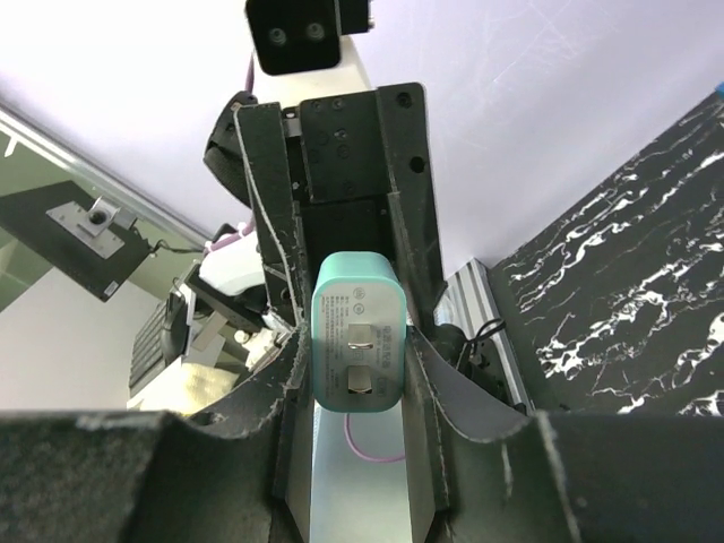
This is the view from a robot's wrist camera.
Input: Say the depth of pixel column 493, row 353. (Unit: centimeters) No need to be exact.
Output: 64 centimeters from the camera.
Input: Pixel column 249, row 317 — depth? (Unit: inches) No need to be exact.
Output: Roughly 22 inches.
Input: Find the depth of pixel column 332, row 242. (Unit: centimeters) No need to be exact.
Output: Pixel column 332, row 242 sits about 22 centimeters away.
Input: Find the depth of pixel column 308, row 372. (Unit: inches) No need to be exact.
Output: I'd say 4 inches.
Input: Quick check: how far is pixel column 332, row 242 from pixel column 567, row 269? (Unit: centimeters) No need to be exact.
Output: 50 centimeters or so.
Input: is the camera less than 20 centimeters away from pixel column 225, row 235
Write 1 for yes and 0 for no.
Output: 0
